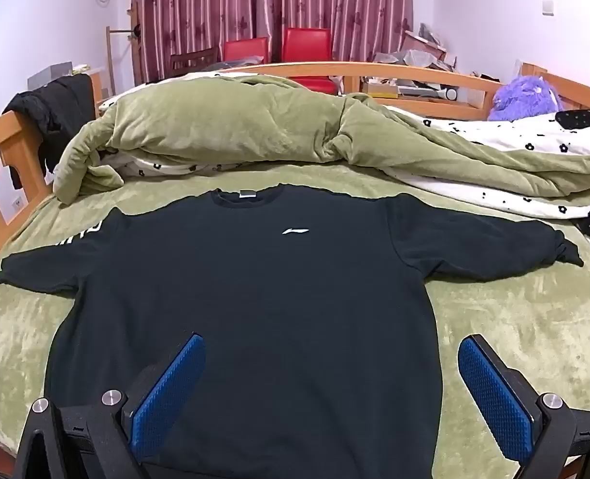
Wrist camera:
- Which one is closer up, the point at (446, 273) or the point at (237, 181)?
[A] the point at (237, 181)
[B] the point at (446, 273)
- [B]
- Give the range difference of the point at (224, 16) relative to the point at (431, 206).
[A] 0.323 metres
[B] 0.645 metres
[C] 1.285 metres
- [C]
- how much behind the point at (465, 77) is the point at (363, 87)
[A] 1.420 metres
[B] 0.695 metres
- [B]
